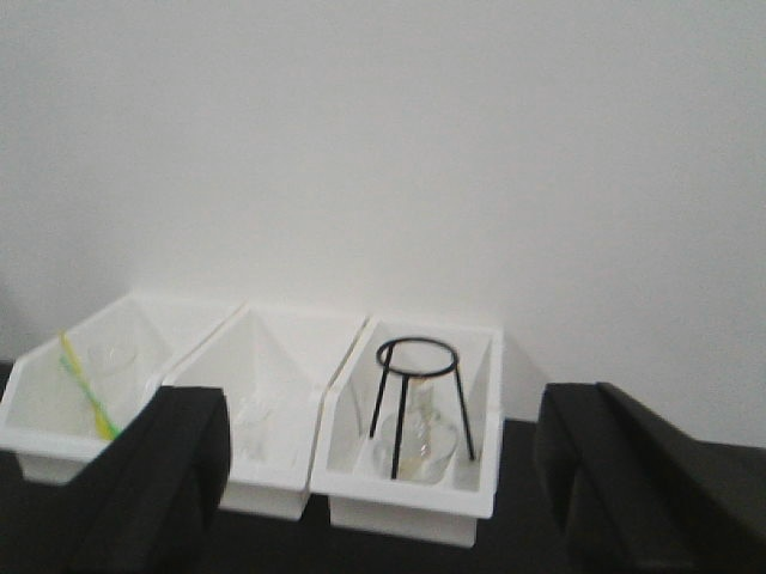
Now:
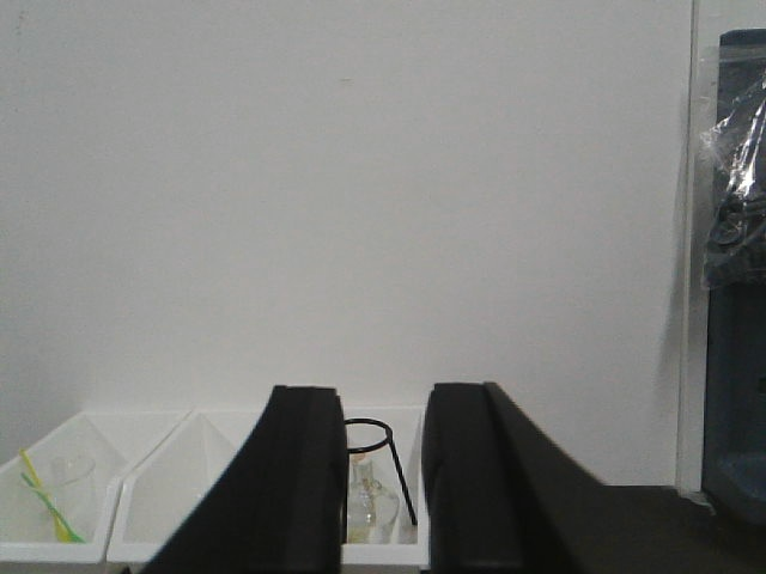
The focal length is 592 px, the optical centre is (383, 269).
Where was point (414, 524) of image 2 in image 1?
[472, 459]
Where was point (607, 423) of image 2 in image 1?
[710, 374]
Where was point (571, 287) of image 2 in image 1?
[697, 212]
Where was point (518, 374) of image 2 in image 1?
[612, 308]
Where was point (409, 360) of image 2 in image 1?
[485, 279]
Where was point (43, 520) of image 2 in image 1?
[83, 406]
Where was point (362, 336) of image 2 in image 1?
[433, 247]
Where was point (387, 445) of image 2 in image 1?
[451, 372]
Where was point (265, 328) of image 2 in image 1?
[325, 227]
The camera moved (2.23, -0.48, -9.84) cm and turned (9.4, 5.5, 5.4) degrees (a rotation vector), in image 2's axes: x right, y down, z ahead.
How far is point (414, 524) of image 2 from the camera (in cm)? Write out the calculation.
Match in image 1: (472, 459)
Lens distortion: small
Corrected for the turn = (472, 459) rotated by (-9.4, -5.5, -5.4) degrees = (442, 563)
Disparity in y = 563 - 524 = 39 px
Pixels from centre = 563 - 269 = 294 px
Depth = (focal length × move down - pixels from centre × move ahead) / disparity = (592 × (-0.48) - 294 × (-9.84)) / 39 = (-284.16 - (-2892.96)) / 39 = 2608.8 / 39 = 66.9 cm
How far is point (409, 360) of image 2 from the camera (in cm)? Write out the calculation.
Match in image 1: (485, 279)
Lens distortion: small
Corrected for the turn = (485, 279) rotated by (-9.4, -5.5, -5.4) degrees = (433, 369)
Disparity in x = 433 - 409 = 24 px
Pixels from centre = 433 - 383 = 50 px
Depth = (focal length × move right - pixels from centre × move ahead) / disparity = (592 × 2.23 - 50 × (-9.84)) / 24 = (1320.16 - (-492)) / 24 = 1812.16 / 24 = 75.5 cm
